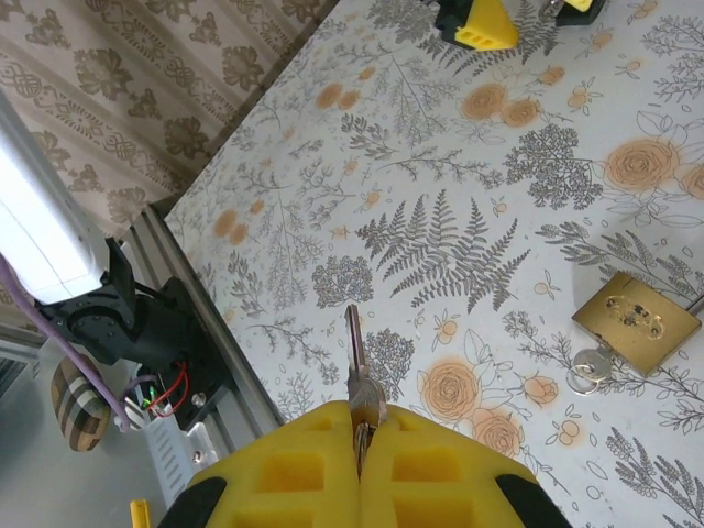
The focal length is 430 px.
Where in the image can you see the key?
[353,352]

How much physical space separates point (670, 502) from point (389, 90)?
0.414 m

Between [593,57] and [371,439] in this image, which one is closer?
[371,439]

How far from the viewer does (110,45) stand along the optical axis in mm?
569

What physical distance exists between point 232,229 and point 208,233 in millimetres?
48

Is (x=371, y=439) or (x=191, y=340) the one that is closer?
(x=371, y=439)

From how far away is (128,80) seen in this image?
0.598 meters

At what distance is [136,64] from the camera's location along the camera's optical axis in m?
0.594

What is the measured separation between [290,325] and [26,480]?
0.441 meters

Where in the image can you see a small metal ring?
(589, 369)

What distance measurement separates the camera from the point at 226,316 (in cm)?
45.4

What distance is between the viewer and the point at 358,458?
0.069 metres

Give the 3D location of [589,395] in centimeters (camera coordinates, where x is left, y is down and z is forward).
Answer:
(-13.2, 7.5, 24.1)

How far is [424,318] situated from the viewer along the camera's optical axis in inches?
12.65

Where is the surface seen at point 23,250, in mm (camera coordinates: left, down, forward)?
(239, -10, 306)

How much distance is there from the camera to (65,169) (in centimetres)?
60.7

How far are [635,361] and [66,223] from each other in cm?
37.6

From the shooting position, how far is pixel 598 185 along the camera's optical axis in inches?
11.41

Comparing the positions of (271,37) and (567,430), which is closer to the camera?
(567,430)
